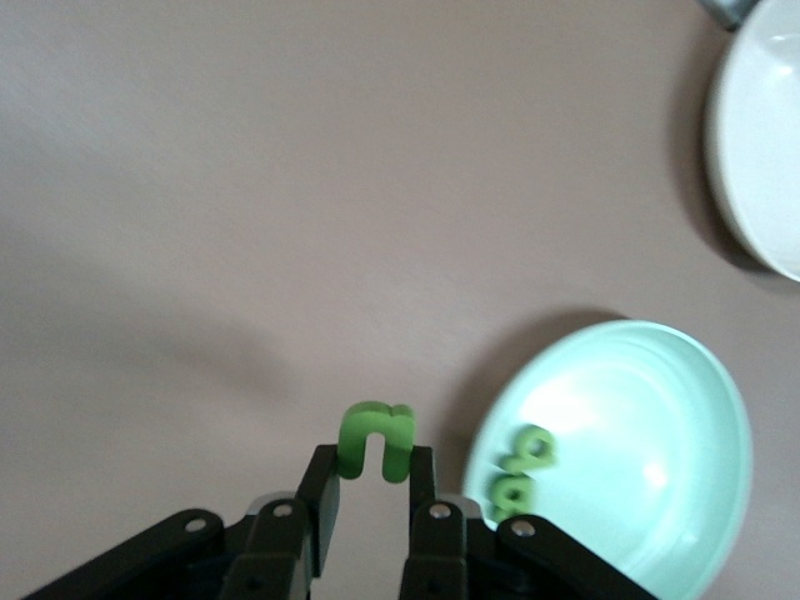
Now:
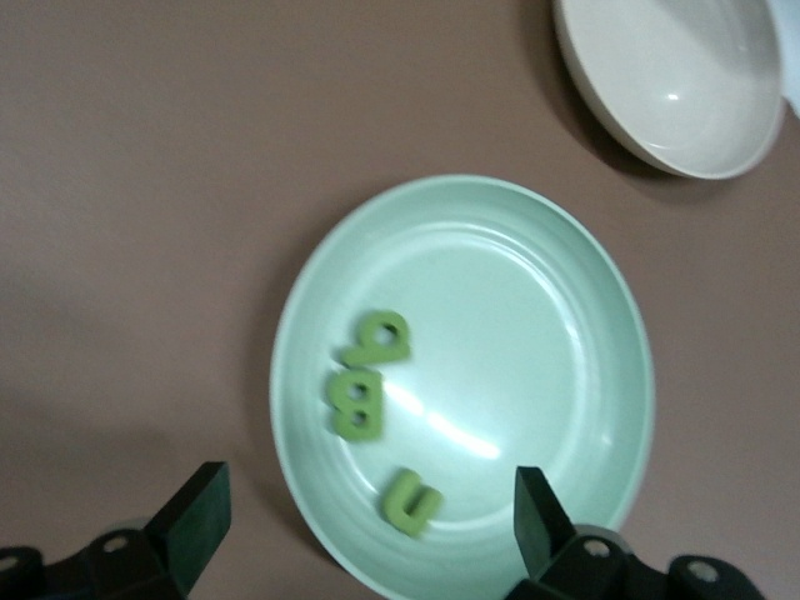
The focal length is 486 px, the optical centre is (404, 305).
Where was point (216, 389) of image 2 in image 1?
hidden
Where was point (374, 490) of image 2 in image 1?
hidden
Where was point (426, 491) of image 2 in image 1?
hidden
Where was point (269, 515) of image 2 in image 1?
hidden
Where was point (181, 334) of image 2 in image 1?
hidden
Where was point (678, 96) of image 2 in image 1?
out of view
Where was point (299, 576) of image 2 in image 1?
out of view
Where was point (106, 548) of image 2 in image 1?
on the gripper
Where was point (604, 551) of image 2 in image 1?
on the gripper
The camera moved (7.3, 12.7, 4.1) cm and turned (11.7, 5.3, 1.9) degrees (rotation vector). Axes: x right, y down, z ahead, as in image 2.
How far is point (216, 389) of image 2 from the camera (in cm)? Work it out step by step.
Same point in image 1: hidden, so can't triangulate
Depth ~ 20.5 cm
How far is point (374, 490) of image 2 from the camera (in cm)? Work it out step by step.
Same point in image 1: hidden, so can't triangulate
Depth ~ 22.0 cm
